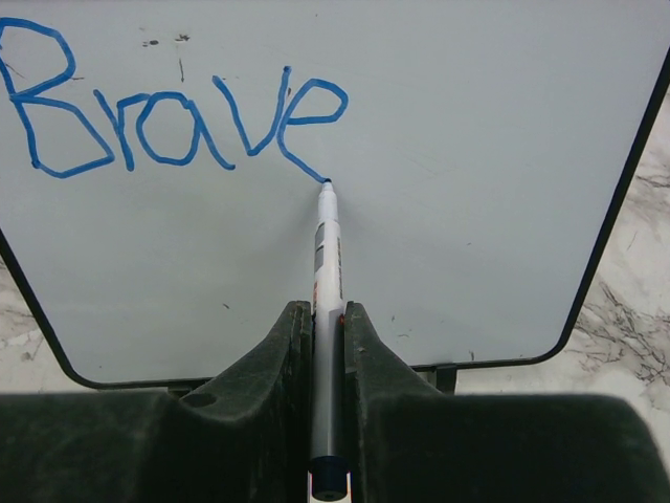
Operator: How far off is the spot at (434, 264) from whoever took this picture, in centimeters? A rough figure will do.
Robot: 23 centimeters
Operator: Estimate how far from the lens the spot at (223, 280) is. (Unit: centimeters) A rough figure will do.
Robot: 23 centimeters
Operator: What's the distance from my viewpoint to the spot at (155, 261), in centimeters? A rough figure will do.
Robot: 22 centimeters
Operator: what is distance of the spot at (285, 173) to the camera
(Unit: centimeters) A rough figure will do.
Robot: 20 centimeters
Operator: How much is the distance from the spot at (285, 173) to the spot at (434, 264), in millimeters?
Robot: 89 millimeters
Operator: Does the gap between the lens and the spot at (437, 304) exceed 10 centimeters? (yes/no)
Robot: yes
